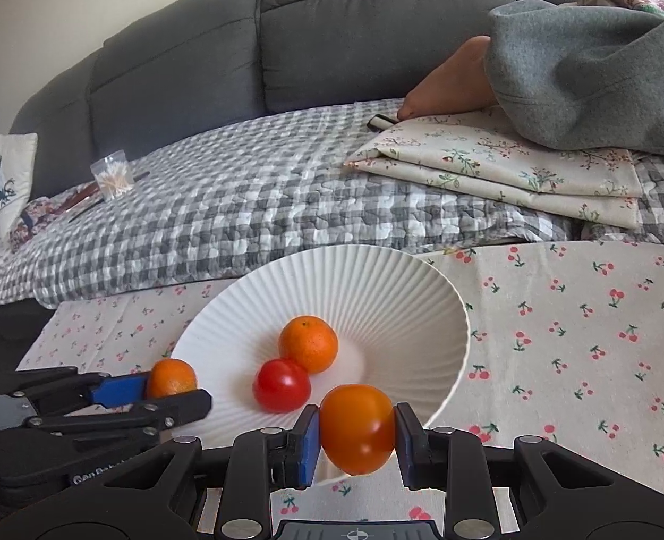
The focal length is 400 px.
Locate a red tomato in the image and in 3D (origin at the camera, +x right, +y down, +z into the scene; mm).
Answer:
[281, 384], at (-32, 71, 241)

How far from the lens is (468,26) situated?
633 millimetres

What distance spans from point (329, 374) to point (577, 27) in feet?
1.431

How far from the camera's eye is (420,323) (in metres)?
0.261

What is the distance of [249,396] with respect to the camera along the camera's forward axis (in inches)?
10.46

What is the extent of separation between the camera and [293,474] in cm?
8.9

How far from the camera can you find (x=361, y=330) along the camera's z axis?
0.292 meters

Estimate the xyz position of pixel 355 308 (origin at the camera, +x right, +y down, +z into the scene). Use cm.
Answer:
(1.8, 2.9, 30.5)

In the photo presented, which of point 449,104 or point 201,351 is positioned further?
point 449,104

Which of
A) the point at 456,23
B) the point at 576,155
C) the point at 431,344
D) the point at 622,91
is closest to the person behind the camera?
the point at 431,344

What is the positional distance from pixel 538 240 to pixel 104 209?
0.642 meters

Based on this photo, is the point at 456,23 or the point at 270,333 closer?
the point at 270,333

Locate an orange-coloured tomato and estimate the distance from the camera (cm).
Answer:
[358,428], 11.9 cm

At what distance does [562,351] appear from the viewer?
234mm

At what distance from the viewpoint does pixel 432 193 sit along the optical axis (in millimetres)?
374

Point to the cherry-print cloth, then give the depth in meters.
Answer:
[597,332], 0.232 meters

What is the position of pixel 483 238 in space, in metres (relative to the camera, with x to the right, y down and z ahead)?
(0.129, -0.029, 0.322)

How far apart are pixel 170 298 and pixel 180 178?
0.772ft

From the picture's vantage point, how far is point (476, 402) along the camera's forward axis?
0.749ft

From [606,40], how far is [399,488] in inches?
18.70

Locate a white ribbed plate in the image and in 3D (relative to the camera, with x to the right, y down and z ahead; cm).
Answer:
[358,280], at (2.1, 0.8, 31.6)
